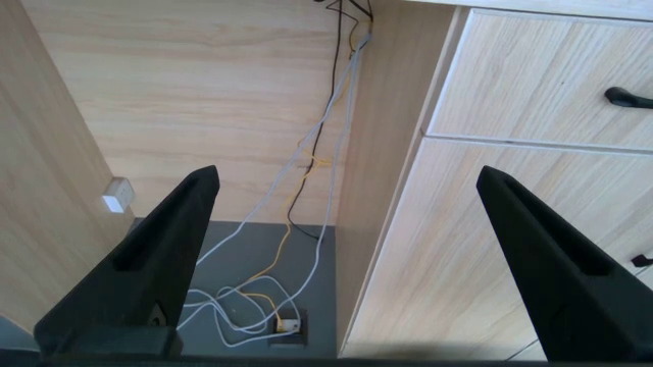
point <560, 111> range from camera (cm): 32.8
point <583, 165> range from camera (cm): 37.7
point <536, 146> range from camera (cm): 35.9
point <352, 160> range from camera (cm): 88.0
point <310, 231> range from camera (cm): 124.8
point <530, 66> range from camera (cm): 29.5
